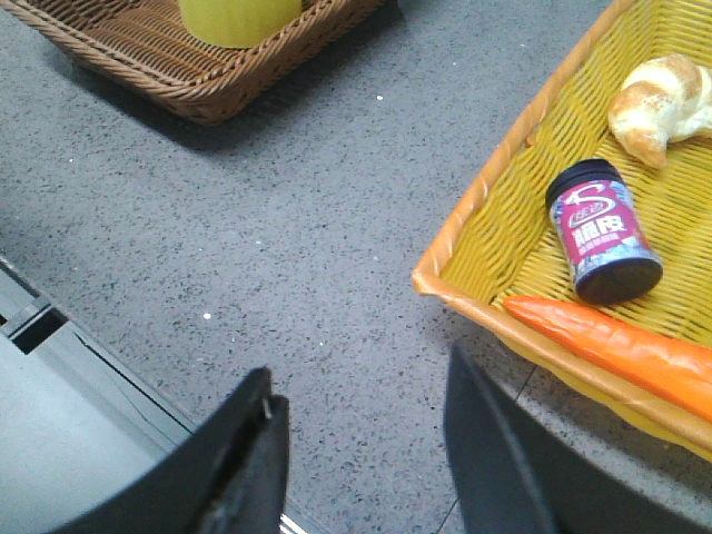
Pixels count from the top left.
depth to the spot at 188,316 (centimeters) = 33.7
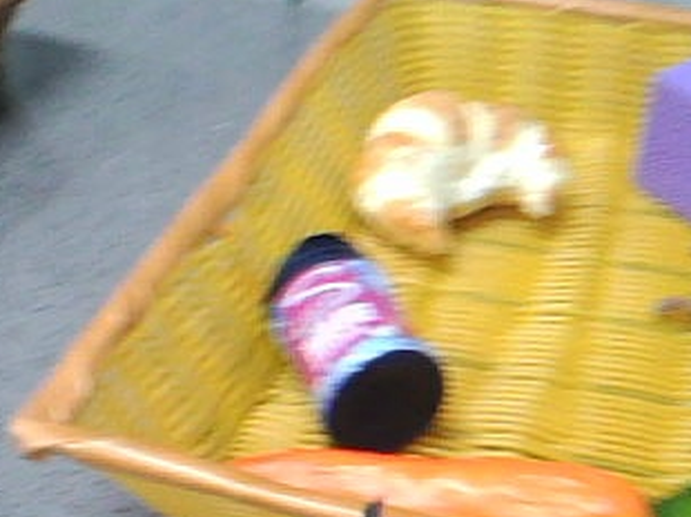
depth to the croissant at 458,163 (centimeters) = 50.4
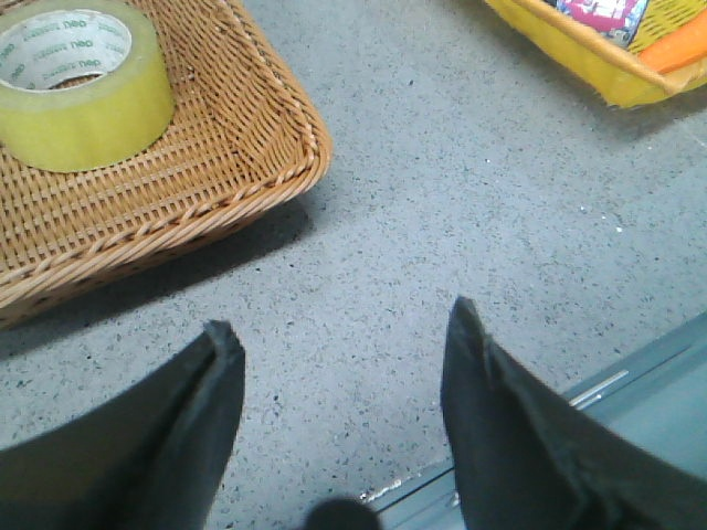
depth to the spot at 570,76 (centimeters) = 42.3
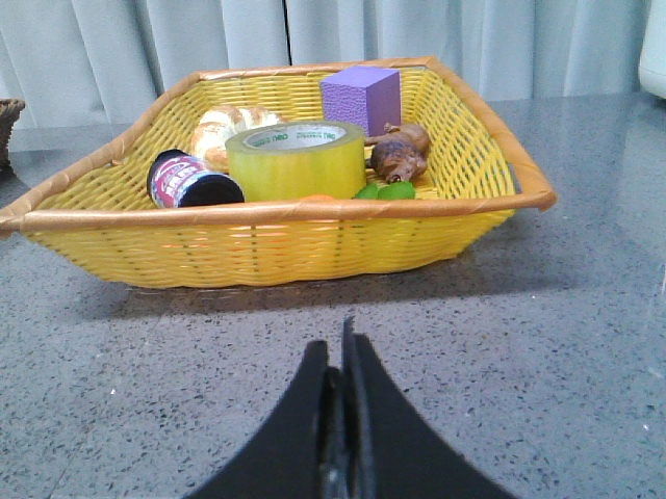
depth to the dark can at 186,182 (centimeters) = 33.7
